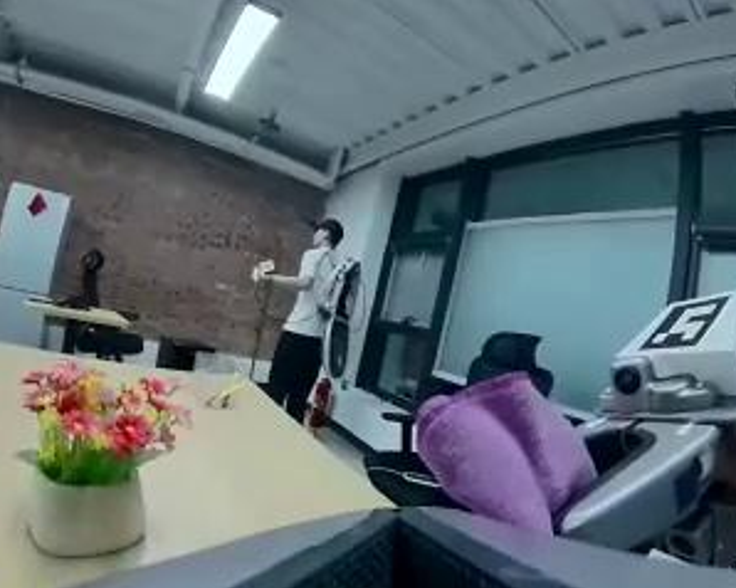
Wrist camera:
- the cloth at (x=495, y=450) vs the spot at (x=554, y=324) closest: The cloth at (x=495, y=450).
- how much farther the spot at (x=295, y=60) is than the spot at (x=581, y=485): 2.7 m.
- the spot at (x=561, y=48) distance to camera: 2.0 m.
